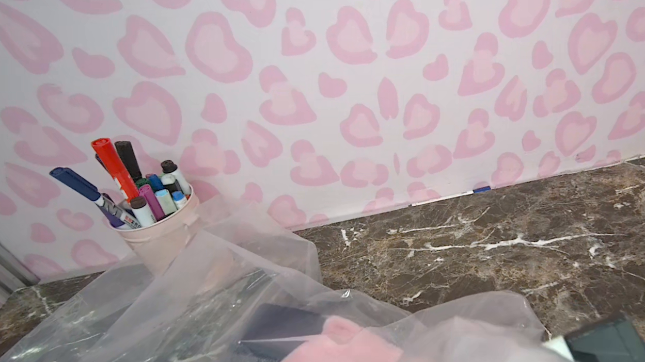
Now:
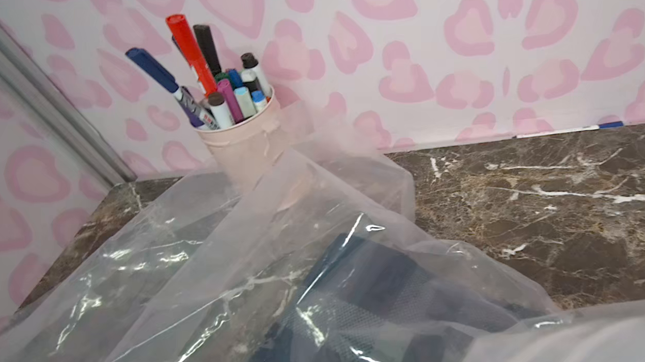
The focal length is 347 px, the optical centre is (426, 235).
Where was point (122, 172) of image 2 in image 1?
[23, 276]
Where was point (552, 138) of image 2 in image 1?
[439, 204]
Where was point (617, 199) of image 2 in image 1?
[487, 247]
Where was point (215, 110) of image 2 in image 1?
[137, 211]
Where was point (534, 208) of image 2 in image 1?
[427, 261]
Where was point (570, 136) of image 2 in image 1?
[452, 201]
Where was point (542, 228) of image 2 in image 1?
[433, 277]
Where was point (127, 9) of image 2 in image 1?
[43, 128]
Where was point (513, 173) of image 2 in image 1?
[409, 235]
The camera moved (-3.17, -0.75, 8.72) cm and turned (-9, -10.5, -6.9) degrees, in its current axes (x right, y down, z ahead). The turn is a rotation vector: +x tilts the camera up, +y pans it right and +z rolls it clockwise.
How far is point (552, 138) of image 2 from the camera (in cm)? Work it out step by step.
Same point in image 1: (439, 204)
Lens distortion: small
Without the rotation = (439, 204) rotated by (9, 10.5, 6.9) degrees = (512, 152)
Disparity in x = 512 − 552 = -40 px
Pixels from centre = 512 − 426 = 86 px
Depth = (focal length × move right − pixels from centre × move ahead) ÷ disparity = (347 × (-3.17) − 86 × 8.72) ÷ (-40) = (-1099.99 − 749.92) ÷ (-40) = -1849.91 ÷ (-40) = 46.2 cm
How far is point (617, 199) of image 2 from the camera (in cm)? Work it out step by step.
Same point in image 1: (487, 247)
Lens distortion: small
Without the rotation = (487, 247) rotated by (9, 10.5, 6.9) degrees = (557, 203)
Disparity in x = 557 − 617 = -60 px
Pixels from centre = 557 − 426 = 131 px
Depth = (focal length × move right − pixels from centre × move ahead) ÷ disparity = (347 × (-3.17) − 131 × 8.72) ÷ (-60) = (-1099.99 − 1142.32) ÷ (-60) = -2242.31 ÷ (-60) = 37.4 cm
